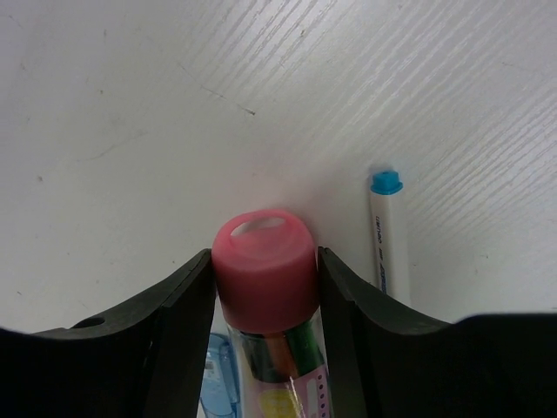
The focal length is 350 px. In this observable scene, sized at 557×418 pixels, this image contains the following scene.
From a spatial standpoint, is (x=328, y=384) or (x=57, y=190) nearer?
(x=328, y=384)

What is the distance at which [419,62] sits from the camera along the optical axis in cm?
12.6

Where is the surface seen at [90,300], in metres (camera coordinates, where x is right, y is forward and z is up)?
(-0.113, 0.204, -0.054)

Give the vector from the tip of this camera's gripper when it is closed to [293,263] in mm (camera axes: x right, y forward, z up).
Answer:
(10, -20, 0)

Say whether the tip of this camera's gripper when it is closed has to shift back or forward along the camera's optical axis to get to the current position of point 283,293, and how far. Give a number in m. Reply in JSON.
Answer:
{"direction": "back", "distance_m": 0.020}

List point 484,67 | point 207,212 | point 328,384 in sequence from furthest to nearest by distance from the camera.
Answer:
point 207,212 → point 328,384 → point 484,67

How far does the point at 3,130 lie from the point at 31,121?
0.019 m

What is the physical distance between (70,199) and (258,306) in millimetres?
122

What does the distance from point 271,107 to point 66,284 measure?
16.3 centimetres

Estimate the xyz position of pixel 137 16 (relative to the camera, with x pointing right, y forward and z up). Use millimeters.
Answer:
(-59, 141, 81)

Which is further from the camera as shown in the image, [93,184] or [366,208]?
[93,184]

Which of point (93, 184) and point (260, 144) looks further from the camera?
point (93, 184)

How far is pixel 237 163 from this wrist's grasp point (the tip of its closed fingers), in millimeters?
44

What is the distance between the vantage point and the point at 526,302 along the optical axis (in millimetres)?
151

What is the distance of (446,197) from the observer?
142 mm

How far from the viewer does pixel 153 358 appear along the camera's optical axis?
71mm

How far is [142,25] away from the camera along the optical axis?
0.142 m

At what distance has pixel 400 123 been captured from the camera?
5.32 inches

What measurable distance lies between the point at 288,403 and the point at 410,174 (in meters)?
0.107

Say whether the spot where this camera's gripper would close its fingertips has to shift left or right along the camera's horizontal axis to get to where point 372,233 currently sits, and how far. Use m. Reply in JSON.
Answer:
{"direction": "right", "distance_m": 0.046}

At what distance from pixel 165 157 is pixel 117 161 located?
0.088ft

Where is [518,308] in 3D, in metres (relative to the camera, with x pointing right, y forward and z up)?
(0.107, 0.152, -0.044)

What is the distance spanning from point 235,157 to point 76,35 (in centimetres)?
8.7

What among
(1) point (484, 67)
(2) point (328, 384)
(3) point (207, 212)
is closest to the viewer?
(1) point (484, 67)

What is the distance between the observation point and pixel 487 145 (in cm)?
13.2

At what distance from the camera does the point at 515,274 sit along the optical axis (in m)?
0.147

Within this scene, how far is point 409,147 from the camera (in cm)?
13.8
